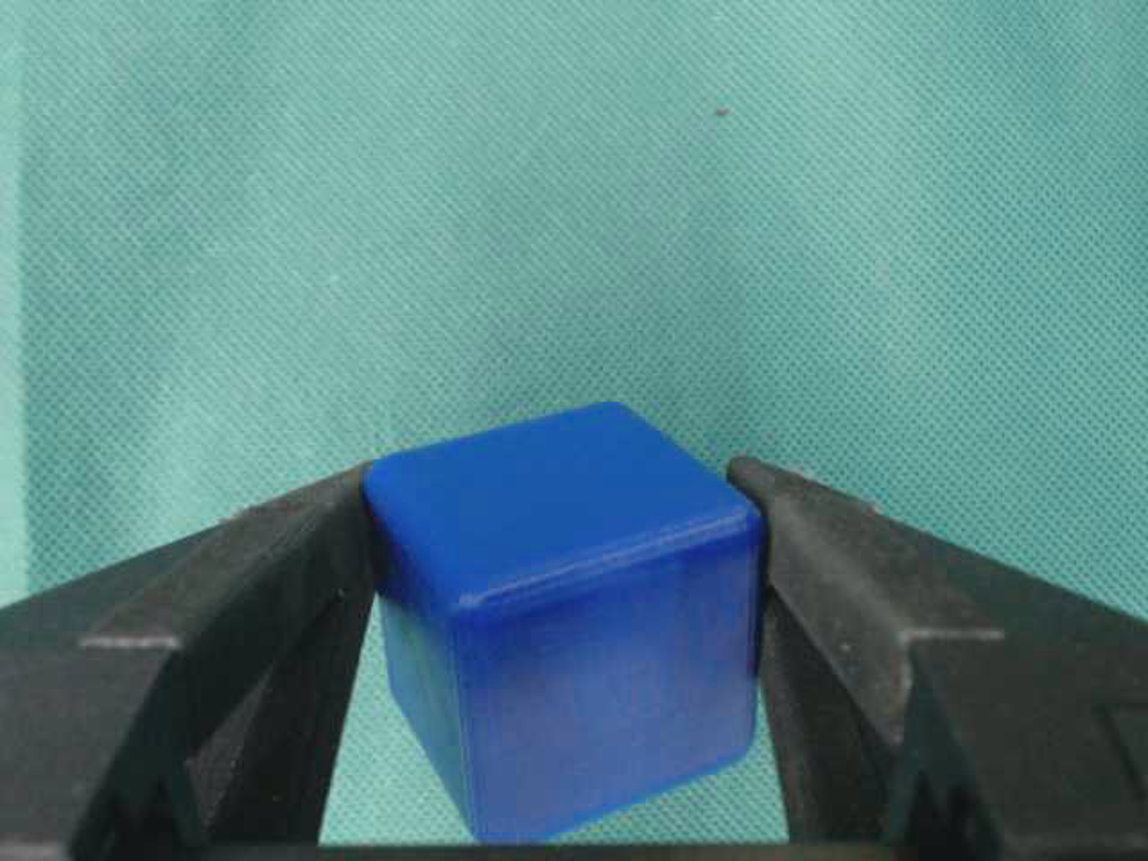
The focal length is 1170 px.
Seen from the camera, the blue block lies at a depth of 12.2 centimeters.
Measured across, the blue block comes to 4.7 centimeters.
